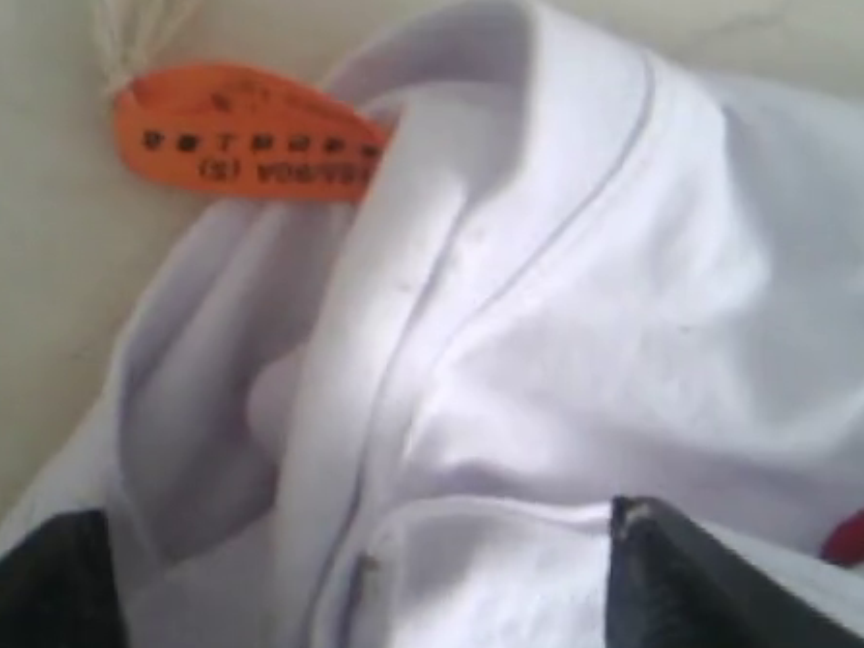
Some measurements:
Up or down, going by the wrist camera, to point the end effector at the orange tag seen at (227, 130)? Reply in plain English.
Direction: up.
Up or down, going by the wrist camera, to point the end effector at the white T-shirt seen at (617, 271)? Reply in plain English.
Direction: up.
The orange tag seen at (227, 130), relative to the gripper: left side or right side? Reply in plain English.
Left, I think.
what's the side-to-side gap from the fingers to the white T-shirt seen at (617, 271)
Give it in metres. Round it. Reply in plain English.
0.04m right, approximately.
